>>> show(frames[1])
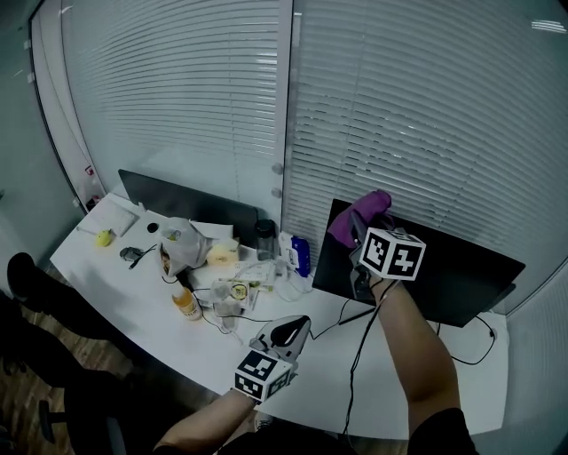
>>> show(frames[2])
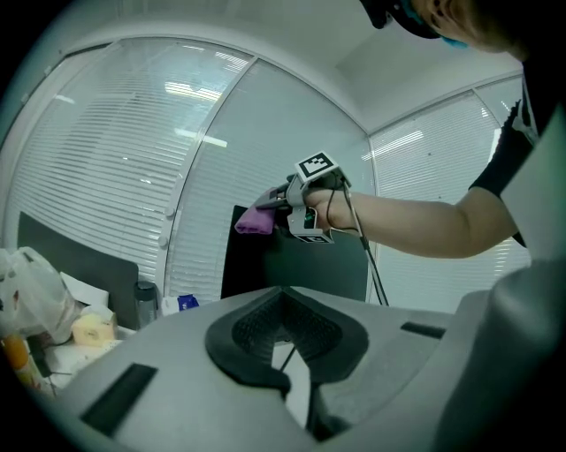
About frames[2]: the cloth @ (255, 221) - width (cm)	8.0
